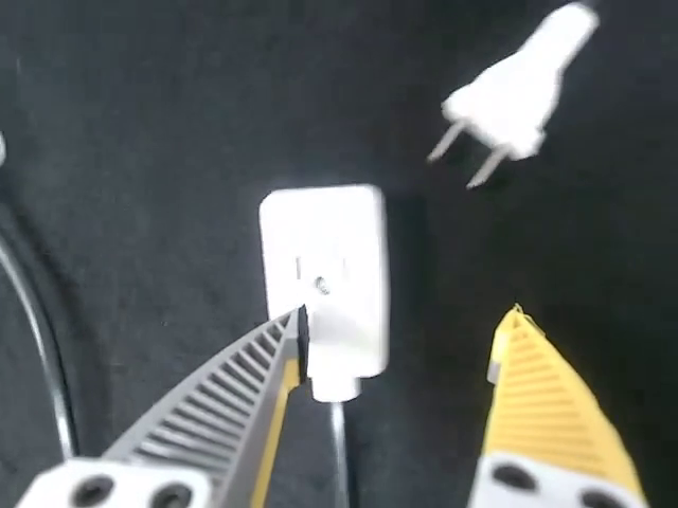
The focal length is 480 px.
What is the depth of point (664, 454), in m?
0.134
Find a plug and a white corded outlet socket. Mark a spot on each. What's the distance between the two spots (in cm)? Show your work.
Plug: at (504, 108), depth ≈ 12.5 cm
White corded outlet socket: at (323, 235), depth ≈ 12.4 cm
Difference in the image plane ≈ 5.7 cm
Depth difference = 12.5 - 12.4 = 0.1 cm
Distance = sqrt(difference in the image plane^2 + depth difference^2) = sqrt(5.7^2 + 0.1^2) = 5.7 cm
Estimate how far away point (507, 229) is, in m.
0.138
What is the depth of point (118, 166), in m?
0.156
